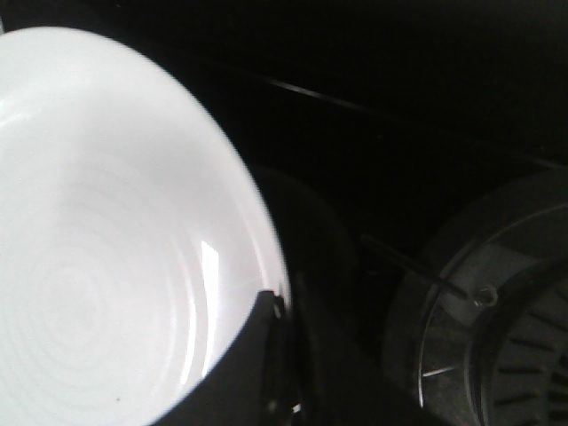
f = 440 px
the spot at (552, 14) distance from lens - 0.197 meters.
the spot at (134, 383) z distance from camera - 0.136 meters.
camera-nearest of the spot at (384, 411) and the spot at (439, 379) - The spot at (384, 411).
the spot at (412, 233) depth (from camera) - 0.200 meters.
